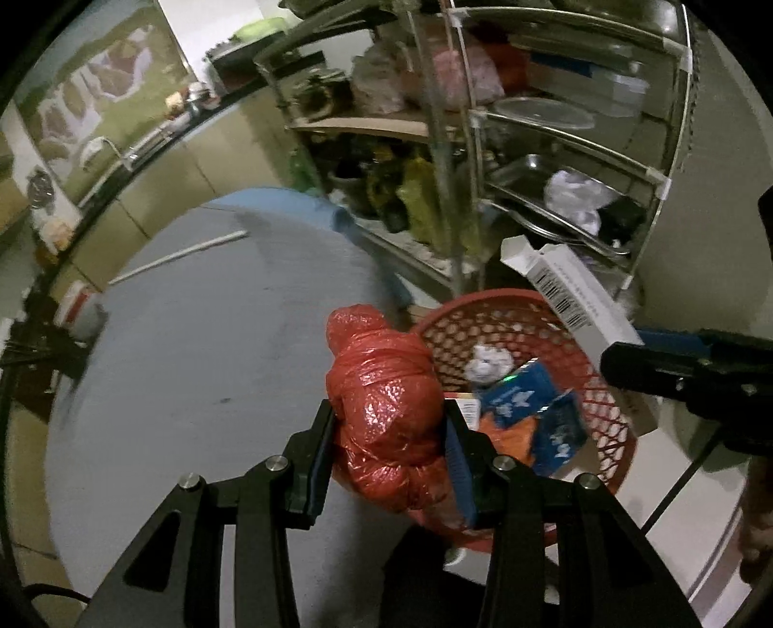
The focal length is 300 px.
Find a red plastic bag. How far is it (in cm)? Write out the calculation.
Location: (385, 393)
Opposite edges: (336, 412), (443, 401)
Span in the image = sqrt((443 - 336)^2 + (412 - 401)^2) = 108 px
Real span ≈ 3.7 cm
Depth = focal length * real span / span in the image = 300 * 3.7 / 108 = 10.3 cm
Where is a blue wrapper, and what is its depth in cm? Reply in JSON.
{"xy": [530, 389], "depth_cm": 28.8}
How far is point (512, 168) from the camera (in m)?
0.515
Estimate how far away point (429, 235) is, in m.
0.748
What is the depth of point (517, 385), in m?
0.294
